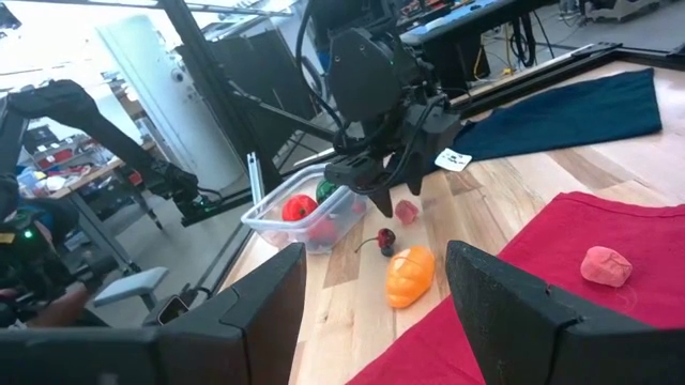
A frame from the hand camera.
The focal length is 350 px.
How far is the surface at (258, 149) from me, looking through this camera, in mm?

765

I'd like to know how much farther the surface at (368, 126) is than the surface at (552, 228) from where the camera is. Give it in mm.

53

Range to the surface at (45, 50), in mm?

3162

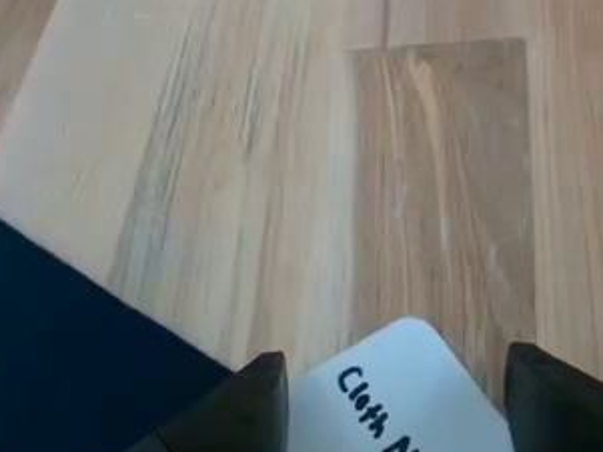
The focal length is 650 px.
How far is the surface at (309, 401) from me, looking through this camera, in mm?

112

I'd like to know how much farther the surface at (77, 187) is than the surface at (61, 413) from where the camera is. Give it in mm.

33

Range to the surface at (307, 37), in mm?

167

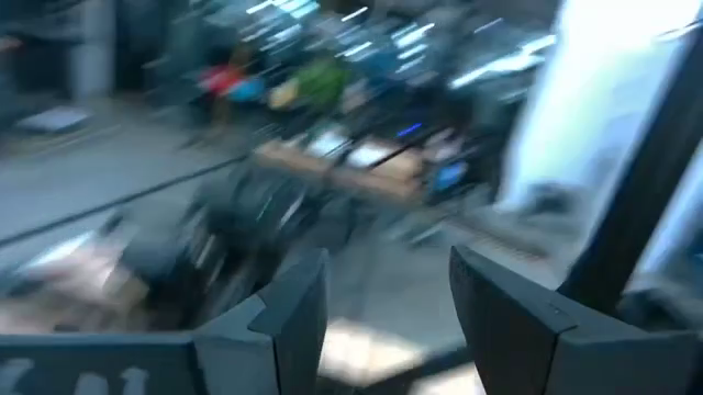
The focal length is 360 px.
How far is the surface at (8, 96) from me, looking through this camera, in mm?

2993

I'd like to know how much farther the surface at (43, 81) is than the surface at (501, 305) from where the camera is. Give it in mm.

3309

Range to the surface at (77, 251), in mm?

612

